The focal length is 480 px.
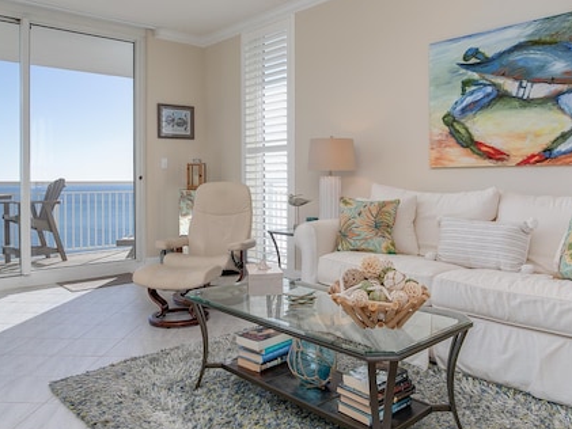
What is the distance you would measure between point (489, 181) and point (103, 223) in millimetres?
4066

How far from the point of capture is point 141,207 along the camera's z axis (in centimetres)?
533

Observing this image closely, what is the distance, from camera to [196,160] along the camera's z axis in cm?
566

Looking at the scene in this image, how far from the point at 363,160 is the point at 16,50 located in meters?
3.45

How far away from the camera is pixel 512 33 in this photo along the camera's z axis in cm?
311

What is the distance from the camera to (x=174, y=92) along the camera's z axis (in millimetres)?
5520

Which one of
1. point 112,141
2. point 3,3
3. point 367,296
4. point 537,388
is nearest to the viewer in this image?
point 367,296

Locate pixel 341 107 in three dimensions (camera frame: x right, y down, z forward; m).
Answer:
(0.48, -0.94, 4.22)

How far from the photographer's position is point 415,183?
3728 mm

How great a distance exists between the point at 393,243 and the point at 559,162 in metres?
1.11

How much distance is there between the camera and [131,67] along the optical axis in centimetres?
526

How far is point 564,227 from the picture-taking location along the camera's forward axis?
2737 millimetres

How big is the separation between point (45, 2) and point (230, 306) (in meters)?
3.78

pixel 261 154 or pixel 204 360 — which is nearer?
pixel 204 360

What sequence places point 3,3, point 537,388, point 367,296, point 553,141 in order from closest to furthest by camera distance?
1. point 367,296
2. point 537,388
3. point 553,141
4. point 3,3

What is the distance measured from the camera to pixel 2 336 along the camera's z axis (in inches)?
125

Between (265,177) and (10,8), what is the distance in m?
2.91

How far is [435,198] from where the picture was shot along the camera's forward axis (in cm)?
337

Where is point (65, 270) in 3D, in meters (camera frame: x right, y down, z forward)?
(-2.24, 0.57, 4.86)

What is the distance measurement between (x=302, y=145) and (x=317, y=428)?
118 inches

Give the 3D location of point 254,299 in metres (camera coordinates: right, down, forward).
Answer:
(-0.15, 0.40, 2.32)

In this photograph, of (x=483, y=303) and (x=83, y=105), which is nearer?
(x=483, y=303)
